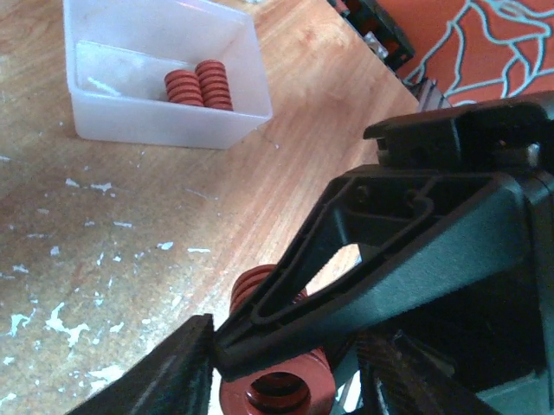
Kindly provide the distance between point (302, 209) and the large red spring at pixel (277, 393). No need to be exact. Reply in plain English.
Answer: The estimated distance from the large red spring at pixel (277, 393) to point (302, 209) is 27 cm.
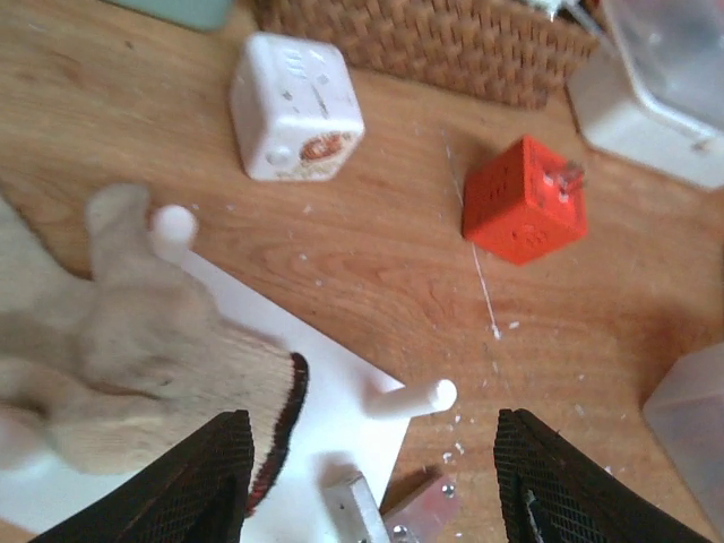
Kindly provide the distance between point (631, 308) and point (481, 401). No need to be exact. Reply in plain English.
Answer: The estimated distance from point (481, 401) to point (631, 308) is 20 cm.
